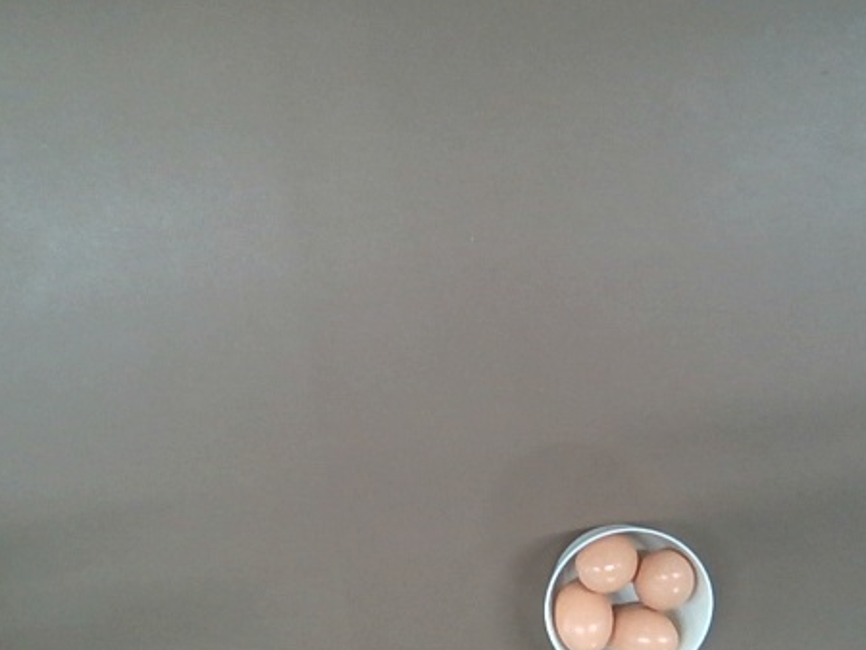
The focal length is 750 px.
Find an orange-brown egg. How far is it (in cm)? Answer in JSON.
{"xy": [645, 637], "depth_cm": 52.1}
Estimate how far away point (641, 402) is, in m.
0.543
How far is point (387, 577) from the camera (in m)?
0.566
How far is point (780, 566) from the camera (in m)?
0.564
